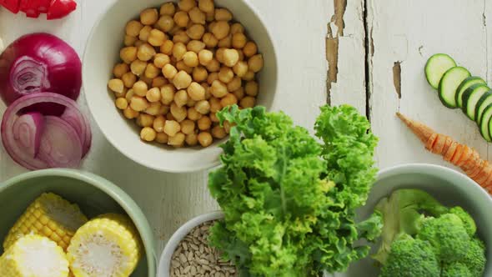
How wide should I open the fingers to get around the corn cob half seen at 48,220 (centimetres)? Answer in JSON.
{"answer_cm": 4.5}
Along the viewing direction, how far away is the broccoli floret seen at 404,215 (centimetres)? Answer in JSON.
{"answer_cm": 76.4}
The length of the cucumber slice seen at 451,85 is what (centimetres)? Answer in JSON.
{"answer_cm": 3.2}
